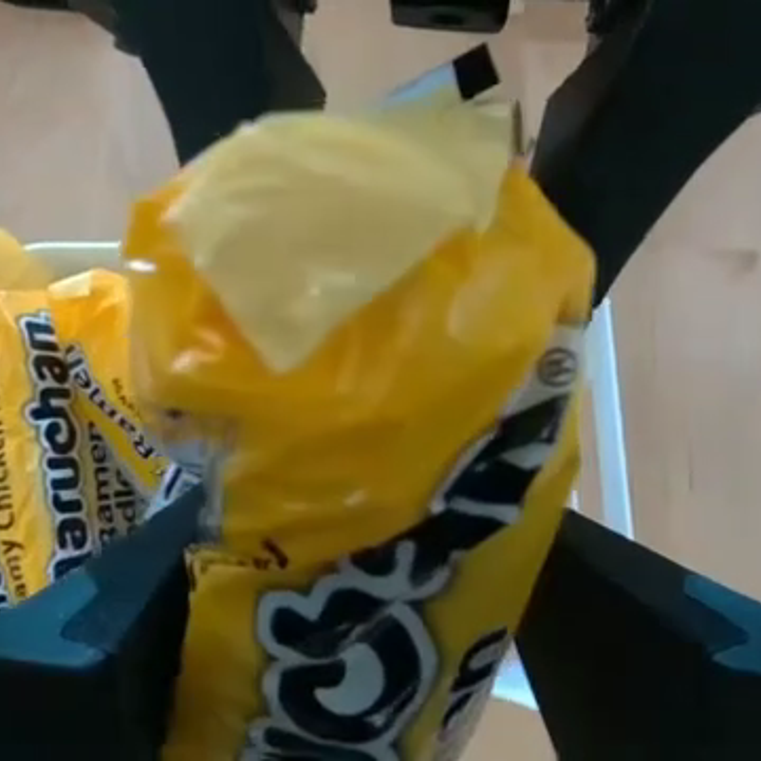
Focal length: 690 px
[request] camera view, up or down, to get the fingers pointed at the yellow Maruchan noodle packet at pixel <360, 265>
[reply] up
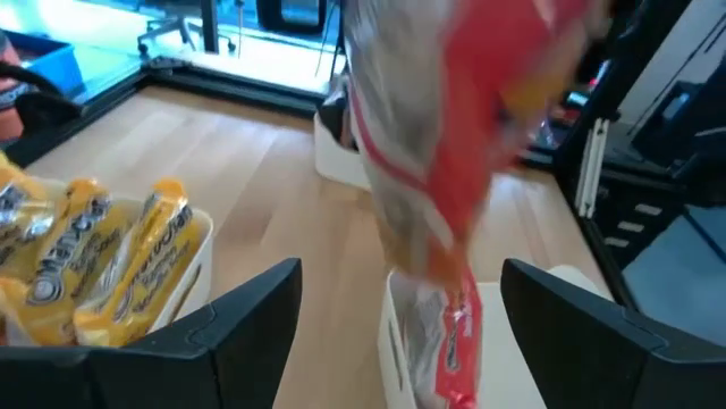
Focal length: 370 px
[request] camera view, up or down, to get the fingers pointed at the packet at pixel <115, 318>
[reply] down
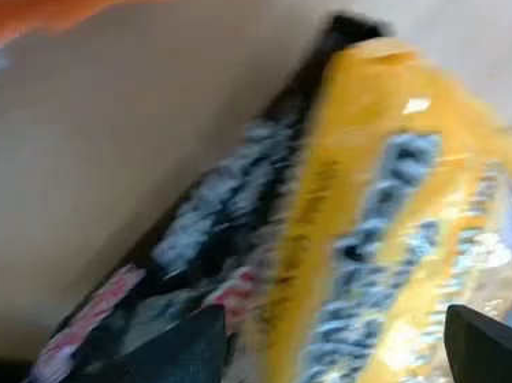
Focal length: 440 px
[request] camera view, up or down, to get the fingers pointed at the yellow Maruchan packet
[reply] up
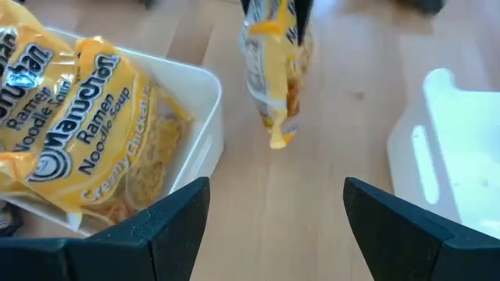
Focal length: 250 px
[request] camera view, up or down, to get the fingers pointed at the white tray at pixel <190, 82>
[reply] up
